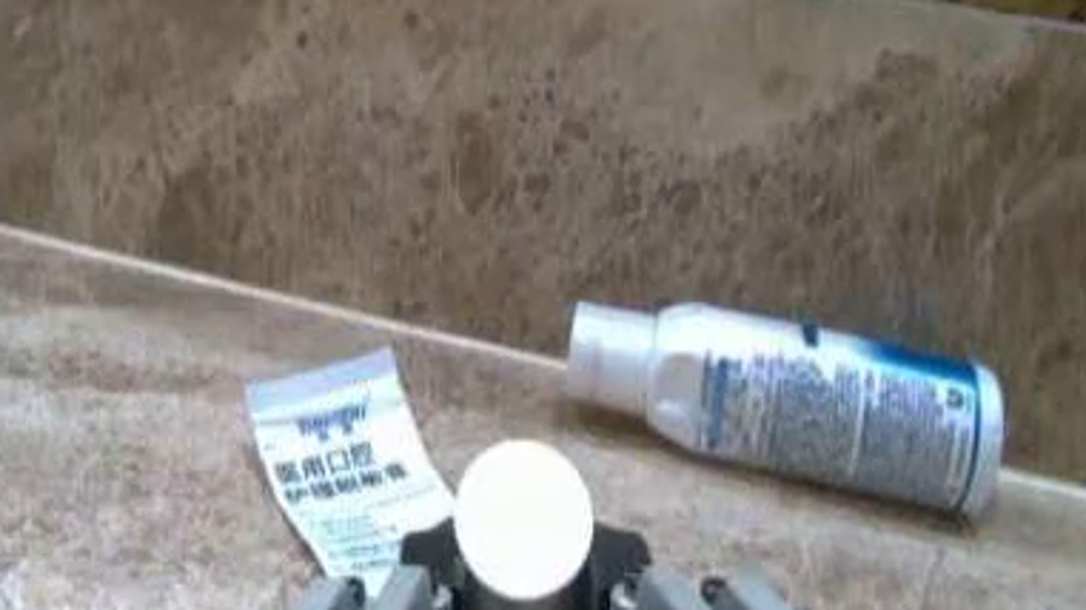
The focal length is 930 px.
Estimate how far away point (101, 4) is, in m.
0.400
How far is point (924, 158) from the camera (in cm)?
32.9
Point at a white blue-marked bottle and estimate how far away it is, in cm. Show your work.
Position in the image: (793, 400)
Edge pixels: (568, 350), (1001, 448)
Span in the image = sqrt((1001 - 568)^2 + (448 - 350)^2) = 444 px
Physical span ≈ 14.1 cm
Depth = focal length * physical span / span in the image = 930 * 14.1 / 444 = 29.5 cm
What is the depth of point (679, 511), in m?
0.295
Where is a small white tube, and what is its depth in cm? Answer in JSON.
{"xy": [523, 520], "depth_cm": 19.5}
